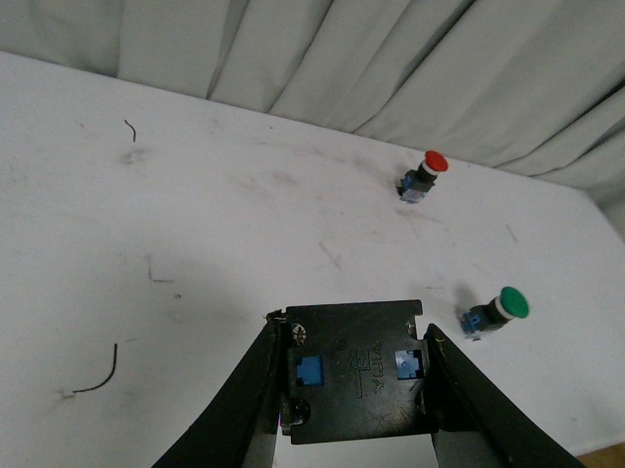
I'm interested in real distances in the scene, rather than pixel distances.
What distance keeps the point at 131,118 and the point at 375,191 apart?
32.5 cm

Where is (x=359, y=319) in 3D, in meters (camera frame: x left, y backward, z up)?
(-0.011, -0.088, -0.018)

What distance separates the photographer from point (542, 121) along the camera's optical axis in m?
0.629

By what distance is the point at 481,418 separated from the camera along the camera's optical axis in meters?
0.068

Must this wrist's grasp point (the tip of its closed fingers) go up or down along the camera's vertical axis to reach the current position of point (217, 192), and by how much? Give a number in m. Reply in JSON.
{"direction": "up", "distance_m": 0.073}

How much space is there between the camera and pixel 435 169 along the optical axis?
52.5cm

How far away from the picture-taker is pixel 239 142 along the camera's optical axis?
49.1cm

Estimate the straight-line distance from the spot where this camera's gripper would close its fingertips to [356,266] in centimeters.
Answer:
35.7

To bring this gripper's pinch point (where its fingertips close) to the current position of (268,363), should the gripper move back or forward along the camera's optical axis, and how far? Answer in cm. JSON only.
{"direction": "back", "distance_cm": 2.3}

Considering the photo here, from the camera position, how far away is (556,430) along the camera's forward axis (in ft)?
1.437

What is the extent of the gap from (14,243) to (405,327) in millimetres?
341

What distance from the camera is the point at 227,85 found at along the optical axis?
0.492m

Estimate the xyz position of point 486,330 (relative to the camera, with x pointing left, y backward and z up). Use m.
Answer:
(-0.203, -0.452, -0.106)

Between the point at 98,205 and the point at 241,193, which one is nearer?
the point at 98,205

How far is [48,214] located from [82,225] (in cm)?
2.9

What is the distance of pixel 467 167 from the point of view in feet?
2.289

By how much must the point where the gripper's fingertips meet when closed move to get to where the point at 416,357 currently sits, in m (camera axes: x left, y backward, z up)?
(-0.015, 0.013, -0.006)

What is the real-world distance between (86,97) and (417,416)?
48.1 centimetres

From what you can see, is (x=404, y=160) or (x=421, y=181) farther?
(x=404, y=160)

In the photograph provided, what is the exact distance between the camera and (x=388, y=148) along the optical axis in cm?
63.6

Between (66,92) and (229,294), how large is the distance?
29.1 centimetres

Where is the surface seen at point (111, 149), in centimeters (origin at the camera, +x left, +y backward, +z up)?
(20.9, -40.1, 9.3)

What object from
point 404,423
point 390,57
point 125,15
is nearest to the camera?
point 404,423

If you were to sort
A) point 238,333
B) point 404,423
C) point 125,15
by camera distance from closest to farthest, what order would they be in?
point 404,423 → point 238,333 → point 125,15

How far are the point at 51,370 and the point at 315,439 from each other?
0.267m

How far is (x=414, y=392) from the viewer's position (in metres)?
0.085

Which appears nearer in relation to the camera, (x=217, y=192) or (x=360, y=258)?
(x=217, y=192)
